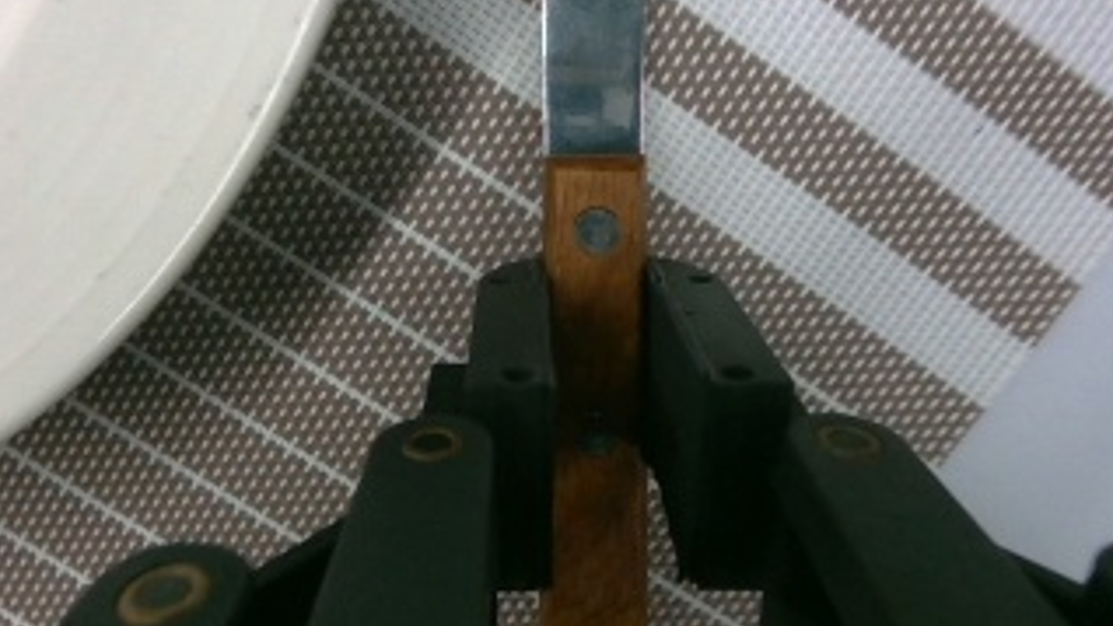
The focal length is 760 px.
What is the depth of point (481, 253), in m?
0.115
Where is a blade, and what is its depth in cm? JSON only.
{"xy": [607, 71], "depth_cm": 9.0}
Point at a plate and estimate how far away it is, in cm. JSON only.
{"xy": [61, 1], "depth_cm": 9.3}
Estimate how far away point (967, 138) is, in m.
0.110
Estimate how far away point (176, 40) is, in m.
0.082
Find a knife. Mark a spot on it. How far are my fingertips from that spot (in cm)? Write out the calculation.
Where the fingertips would meet: pixel (597, 320), depth ≈ 11.4 cm
Knife: pixel (600, 190), depth ≈ 8.8 cm
Forward = object depth - fingertip depth = 8.8 - 11.4 = -2.6 cm
Right of the fingertips ≈ -0.2 cm
Down from the fingertips ≈ -1.7 cm
Total distance = sqrt(forward^2 + right^2 + down^2) = sqrt((-2.6)^2 + (-0.2)^2 + (-1.7)^2) = 3.1 cm
